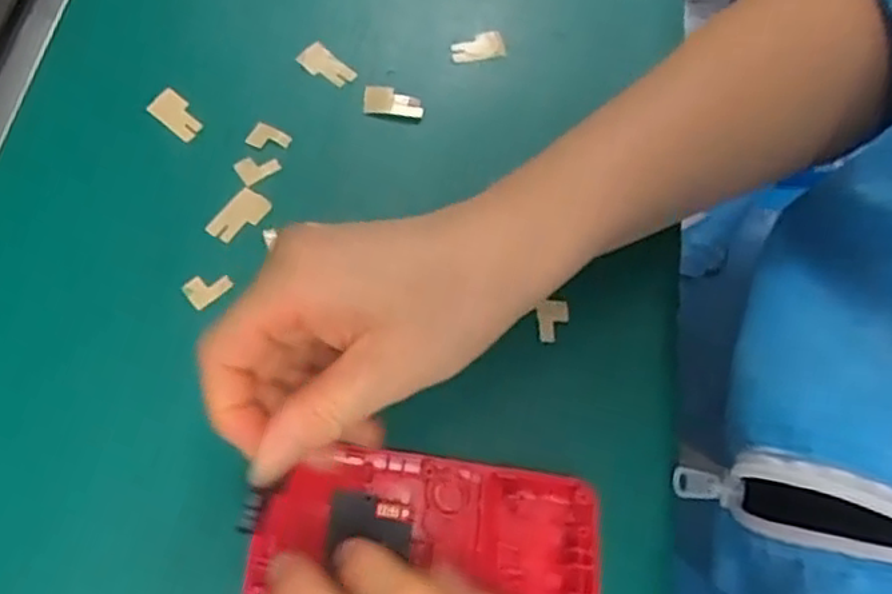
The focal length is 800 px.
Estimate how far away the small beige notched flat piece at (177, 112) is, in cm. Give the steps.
Opposite edges: (155, 96), (199, 134)
True size ~ 2.7 cm
Apparent size = sqrt((199 - 155)**2 + (134 - 96)**2) = 58 px
Depth = focal length * true size / apparent size = 800 * 2.7 / 58 = 37.2 cm
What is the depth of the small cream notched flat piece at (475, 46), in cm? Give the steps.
Opposite edges: (450, 55), (504, 41)
True size ~ 2.8 cm
Apparent size = sqrt((504 - 450)**2 + (55 - 41)**2) = 56 px
Depth = focal length * true size / apparent size = 800 * 2.8 / 56 = 40.0 cm
